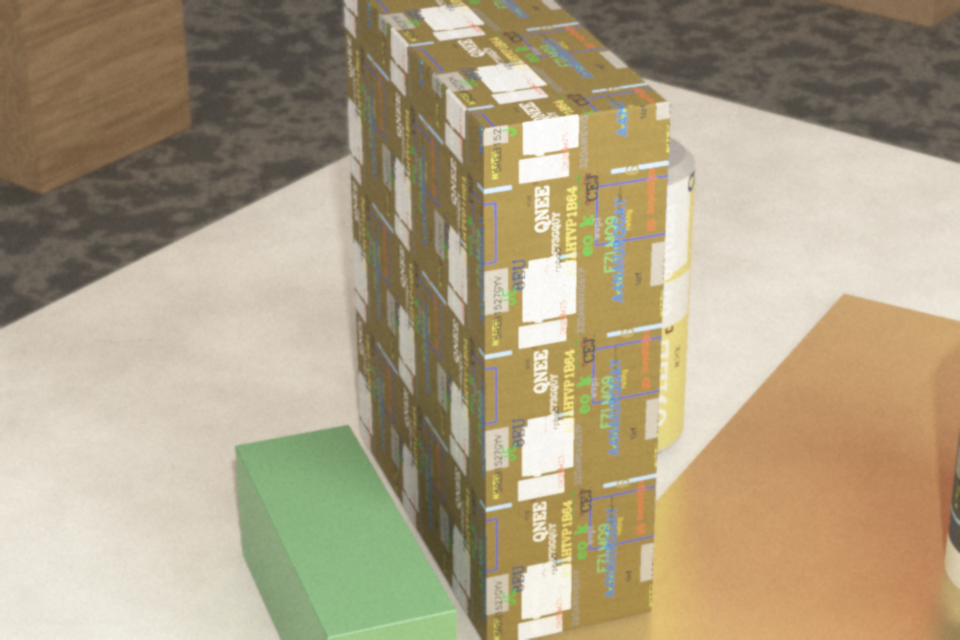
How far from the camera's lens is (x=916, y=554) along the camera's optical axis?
848 millimetres

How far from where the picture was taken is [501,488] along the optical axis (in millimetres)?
764

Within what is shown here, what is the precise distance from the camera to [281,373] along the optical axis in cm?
98.4

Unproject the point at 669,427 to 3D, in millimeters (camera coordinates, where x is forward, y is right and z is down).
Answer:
(912, 81, 46)

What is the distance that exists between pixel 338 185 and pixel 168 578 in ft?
1.213

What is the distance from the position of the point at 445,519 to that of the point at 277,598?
2.85 inches

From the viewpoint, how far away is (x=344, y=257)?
3.568 feet

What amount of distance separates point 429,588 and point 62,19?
7.428ft

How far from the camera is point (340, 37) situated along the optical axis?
347.6 centimetres

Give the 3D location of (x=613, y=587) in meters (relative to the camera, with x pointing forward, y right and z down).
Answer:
(0.803, 0.050, 0.100)

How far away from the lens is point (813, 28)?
3.497 m

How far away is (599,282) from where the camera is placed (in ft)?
2.423

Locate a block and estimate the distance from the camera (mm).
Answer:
[333,544], 766 mm

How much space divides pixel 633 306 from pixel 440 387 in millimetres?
89

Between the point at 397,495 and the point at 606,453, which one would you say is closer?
the point at 606,453

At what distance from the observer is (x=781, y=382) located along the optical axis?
96.8 cm

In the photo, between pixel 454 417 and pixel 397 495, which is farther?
pixel 397 495

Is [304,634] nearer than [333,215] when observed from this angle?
Yes
